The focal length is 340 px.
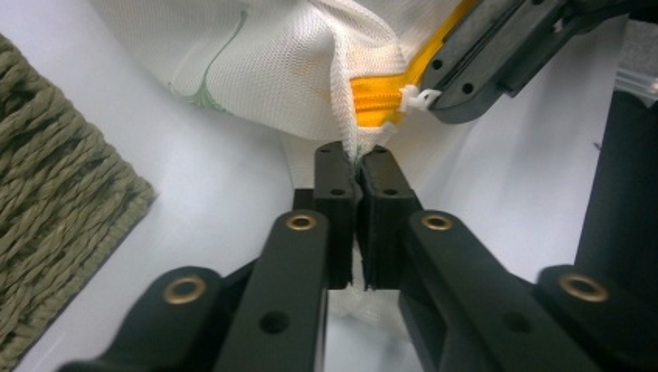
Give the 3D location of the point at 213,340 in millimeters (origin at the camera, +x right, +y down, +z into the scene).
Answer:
(-19, 25, 54)

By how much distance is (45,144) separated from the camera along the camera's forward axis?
91mm

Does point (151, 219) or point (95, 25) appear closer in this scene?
point (151, 219)

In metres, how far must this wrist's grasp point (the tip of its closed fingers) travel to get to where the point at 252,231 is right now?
0.049

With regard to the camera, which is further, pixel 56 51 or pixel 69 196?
pixel 56 51

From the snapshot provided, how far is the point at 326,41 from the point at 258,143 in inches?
2.97

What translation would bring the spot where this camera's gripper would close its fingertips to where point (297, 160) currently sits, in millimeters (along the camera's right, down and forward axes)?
(-18, -6, 36)

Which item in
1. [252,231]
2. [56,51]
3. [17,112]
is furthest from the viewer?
[56,51]

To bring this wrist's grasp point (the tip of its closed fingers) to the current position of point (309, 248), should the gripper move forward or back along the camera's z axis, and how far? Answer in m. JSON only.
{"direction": "back", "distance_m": 0.043}

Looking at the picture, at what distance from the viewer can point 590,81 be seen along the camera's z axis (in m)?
0.173

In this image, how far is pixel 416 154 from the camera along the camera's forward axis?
0.151 meters

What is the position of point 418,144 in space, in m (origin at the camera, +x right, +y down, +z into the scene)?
(0.041, -0.019, 0.154)

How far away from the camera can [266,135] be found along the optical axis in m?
0.157

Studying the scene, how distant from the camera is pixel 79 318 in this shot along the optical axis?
11.7 cm

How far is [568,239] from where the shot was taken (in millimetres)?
131

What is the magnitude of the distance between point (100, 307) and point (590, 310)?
0.142m

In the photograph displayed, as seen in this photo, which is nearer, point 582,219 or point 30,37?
point 582,219

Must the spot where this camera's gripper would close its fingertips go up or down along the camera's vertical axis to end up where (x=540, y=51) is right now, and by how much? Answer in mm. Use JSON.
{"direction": "up", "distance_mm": 34}

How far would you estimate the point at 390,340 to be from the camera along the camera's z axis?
0.371 feet

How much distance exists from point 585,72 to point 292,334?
208 mm

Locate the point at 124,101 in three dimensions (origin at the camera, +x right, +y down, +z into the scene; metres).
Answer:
(-0.102, -0.042, 0.167)

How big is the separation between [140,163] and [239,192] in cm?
4.8

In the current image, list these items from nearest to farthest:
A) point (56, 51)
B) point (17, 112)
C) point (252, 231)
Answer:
point (17, 112) < point (252, 231) < point (56, 51)

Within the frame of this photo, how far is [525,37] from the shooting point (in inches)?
3.57

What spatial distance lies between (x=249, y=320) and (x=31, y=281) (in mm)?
100

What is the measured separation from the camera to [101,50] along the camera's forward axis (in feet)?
0.612

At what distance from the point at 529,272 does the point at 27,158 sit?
0.537 ft
